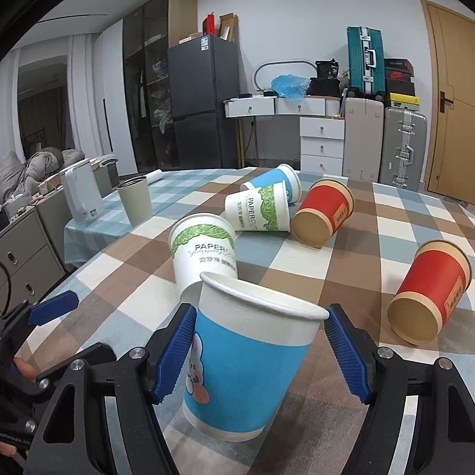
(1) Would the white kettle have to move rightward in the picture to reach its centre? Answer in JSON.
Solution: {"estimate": "yes"}
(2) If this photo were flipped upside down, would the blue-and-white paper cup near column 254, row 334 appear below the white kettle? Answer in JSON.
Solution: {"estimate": "no"}
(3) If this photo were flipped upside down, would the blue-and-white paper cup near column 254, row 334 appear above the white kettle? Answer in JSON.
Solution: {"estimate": "yes"}
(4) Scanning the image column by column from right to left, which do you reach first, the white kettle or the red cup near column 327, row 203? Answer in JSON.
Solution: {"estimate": "the red cup"}
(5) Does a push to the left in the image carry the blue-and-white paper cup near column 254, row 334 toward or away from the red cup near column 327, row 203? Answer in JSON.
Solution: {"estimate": "away from"}
